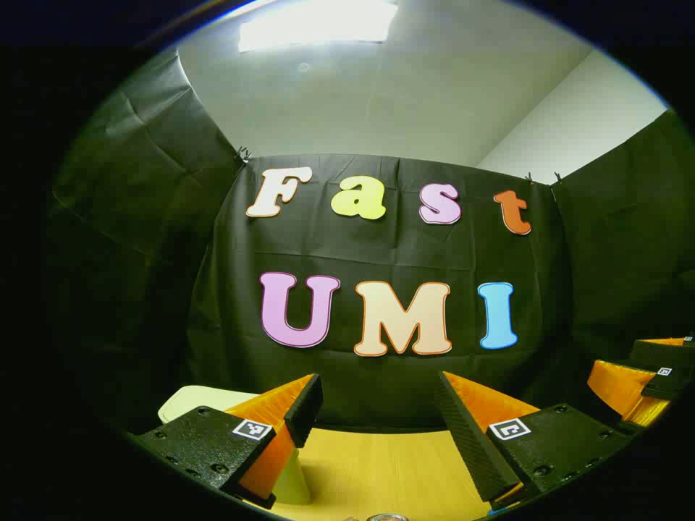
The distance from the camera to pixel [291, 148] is 84.9 inches.
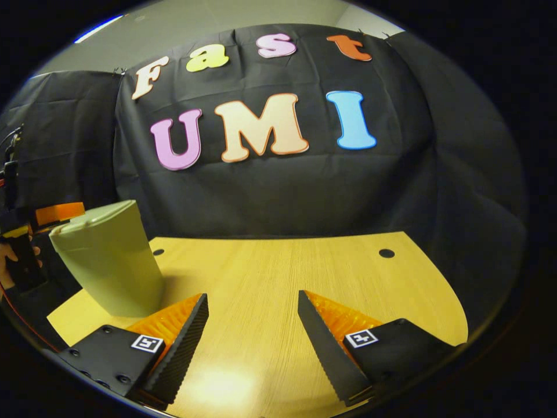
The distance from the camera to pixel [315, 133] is 25.7 inches.
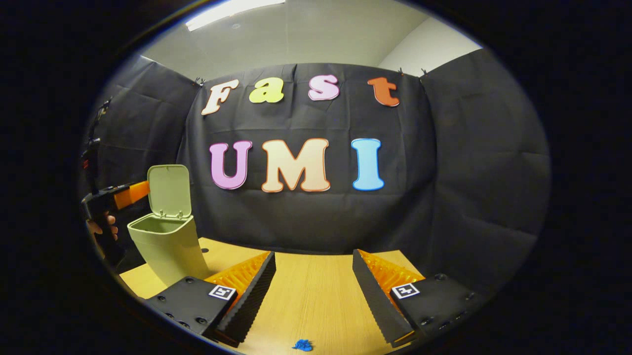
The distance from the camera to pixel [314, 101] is 31.6 inches.
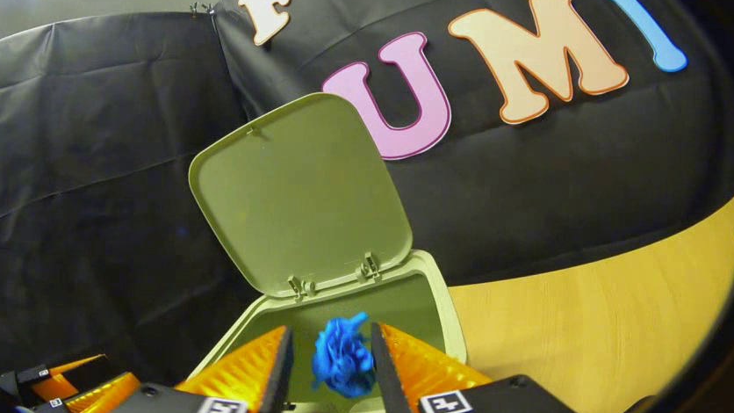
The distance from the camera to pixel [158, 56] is 29.3 inches.
